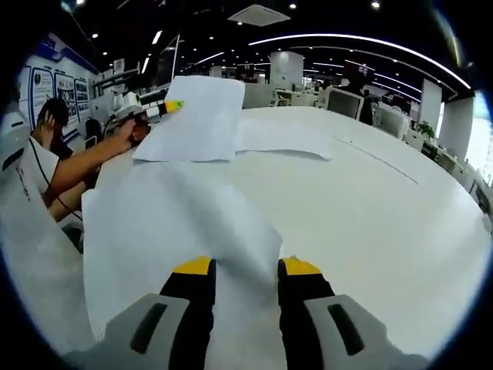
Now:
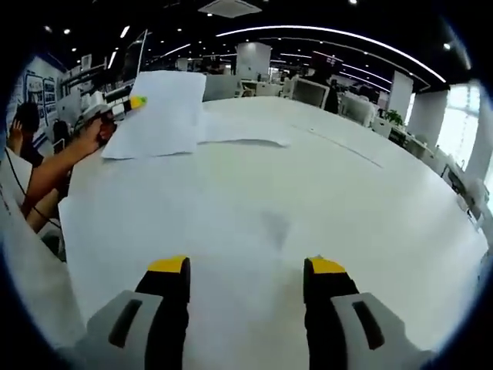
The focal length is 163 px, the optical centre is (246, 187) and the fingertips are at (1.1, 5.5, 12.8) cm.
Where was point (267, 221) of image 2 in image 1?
[302, 232]
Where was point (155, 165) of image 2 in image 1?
[188, 169]
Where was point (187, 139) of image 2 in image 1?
[224, 147]
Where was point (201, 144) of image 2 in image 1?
[240, 152]
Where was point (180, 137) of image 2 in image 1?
[217, 144]
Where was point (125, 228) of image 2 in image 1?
[152, 231]
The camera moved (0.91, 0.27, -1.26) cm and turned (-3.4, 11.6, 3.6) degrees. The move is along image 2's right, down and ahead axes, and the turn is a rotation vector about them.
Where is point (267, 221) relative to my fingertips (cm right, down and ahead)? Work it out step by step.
Same point in image 1: (302, 232)
Lens distortion: small
With the camera's turn undone = (302, 232) rotated by (3.4, -11.6, -3.6) degrees = (269, 217)
Parallax in y = 217 − 221 = -4 px, too small to triangulate
Depth by eye ≈ 16.3 cm
Right of the camera = (x − centre x) × depth ÷ focal length = (267 − 246) × 16.3 ÷ 163 = 2.1 cm
Down from the camera = (y − centre y) × depth ÷ focal length = (221 − 187) × 16.3 ÷ 163 = 3.4 cm
From the fingertips = (right, down, depth) − fingertips = (2.1, 3.4, 16.3) − (1.1, 5.5, 12.8) = (1.0, -2.1, 3.5) cm
Would closing now pinch that exact spot? no
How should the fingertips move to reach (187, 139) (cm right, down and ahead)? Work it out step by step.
Same point in image 1: (224, 147)
Lens distortion: small
With the camera's turn undone = (224, 147) rotated by (3.4, -11.6, -3.6) degrees = (185, 137)
Parallax in x = 185 − 187 = -2 px, too small to triangulate
Depth by eye ≈ 29.2 cm
Right of the camera ≈ -11.5 cm
Down from the camera ≈ -9.2 cm
From the fingertips = (right, down, depth) − fingertips = (-11.5, -9.2, 29.2) − (1.1, 5.5, 12.8) = (-12.6, -14.7, 16.4) cm
Would closing now pinch that exact spot? no
